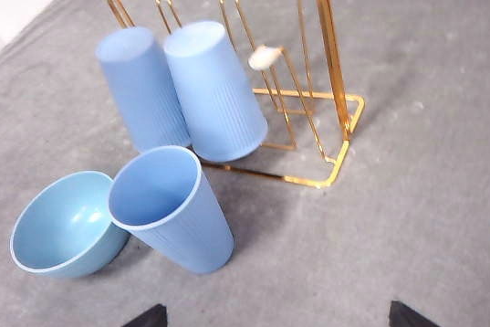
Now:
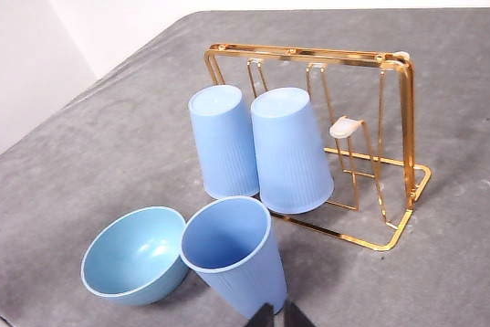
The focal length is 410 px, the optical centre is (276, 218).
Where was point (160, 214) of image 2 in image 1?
[87, 179]
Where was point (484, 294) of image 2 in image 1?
[422, 214]
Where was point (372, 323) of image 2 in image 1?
[319, 258]
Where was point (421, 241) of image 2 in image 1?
[360, 172]
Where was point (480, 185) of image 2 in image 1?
[412, 109]
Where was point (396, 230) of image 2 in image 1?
[335, 164]
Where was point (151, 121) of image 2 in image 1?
[70, 83]
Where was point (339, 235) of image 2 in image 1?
[280, 177]
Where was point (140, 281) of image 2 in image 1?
[75, 251]
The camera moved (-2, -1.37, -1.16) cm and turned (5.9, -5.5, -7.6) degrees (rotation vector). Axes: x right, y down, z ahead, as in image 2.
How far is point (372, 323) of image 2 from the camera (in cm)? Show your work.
Match in image 1: (319, 258)
Lens distortion: small
Without the rotation = (319, 258) rotated by (-5.9, 5.5, 7.6) degrees = (352, 310)
Disparity in x = 352 - 372 = -20 px
Pixels from centre = 352 - 276 = 76 px
Depth = (focal length * move right - pixels from centre * move ahead) / disparity = (410 * (-2) - 76 * (-1.16)) / (-20) = (-820 - (-88.16)) / (-20) = -731.84 / (-20) = 36.6 cm
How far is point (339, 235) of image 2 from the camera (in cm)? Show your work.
Match in image 1: (280, 177)
Lens distortion: small
Without the rotation = (280, 177) rotated by (-5.9, 5.5, 7.6) degrees = (322, 223)
Disparity in x = 322 - 339 = -17 px
Pixels from centre = 322 - 276 = 46 px
Depth = (focal length * move right - pixels from centre * move ahead) / disparity = (410 * (-2) - 46 * (-1.16)) / (-17) = (-820 - (-53.36)) / (-17) = -766.64 / (-17) = 45.1 cm
